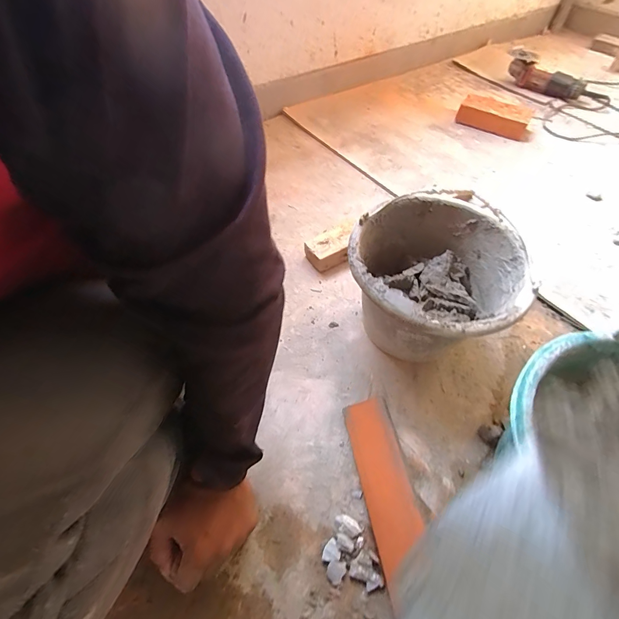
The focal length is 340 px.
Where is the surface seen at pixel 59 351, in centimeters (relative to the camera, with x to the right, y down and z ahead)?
(-13.3, 2.2, 18.0)

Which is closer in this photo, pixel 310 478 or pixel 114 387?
pixel 114 387

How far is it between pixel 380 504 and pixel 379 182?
69.6cm

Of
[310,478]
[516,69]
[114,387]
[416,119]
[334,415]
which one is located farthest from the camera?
[516,69]

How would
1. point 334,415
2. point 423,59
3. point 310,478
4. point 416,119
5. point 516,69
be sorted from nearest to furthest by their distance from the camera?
point 310,478, point 334,415, point 416,119, point 516,69, point 423,59

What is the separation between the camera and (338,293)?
2.055 ft

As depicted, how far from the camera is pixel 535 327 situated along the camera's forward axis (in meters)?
0.59

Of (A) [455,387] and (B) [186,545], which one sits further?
(A) [455,387]

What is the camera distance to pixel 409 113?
1.04 metres

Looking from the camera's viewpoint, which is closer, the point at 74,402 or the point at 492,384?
the point at 74,402

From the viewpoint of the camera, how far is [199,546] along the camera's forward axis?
340mm

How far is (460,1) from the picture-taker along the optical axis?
1133 mm

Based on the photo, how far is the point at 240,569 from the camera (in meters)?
0.39

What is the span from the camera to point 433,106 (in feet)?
3.53

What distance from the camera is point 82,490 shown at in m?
0.15

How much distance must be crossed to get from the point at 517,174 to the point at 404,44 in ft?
2.05

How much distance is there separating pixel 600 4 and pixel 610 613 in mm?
2208

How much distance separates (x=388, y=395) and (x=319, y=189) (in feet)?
1.73

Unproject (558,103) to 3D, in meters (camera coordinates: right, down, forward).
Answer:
(0.815, -0.676, 1.107)

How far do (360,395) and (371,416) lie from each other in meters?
0.06

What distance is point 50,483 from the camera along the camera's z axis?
0.14 metres

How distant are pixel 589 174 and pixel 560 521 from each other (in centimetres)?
104.3

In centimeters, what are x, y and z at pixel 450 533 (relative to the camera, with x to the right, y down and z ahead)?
(6.7, 10.7, 16.1)
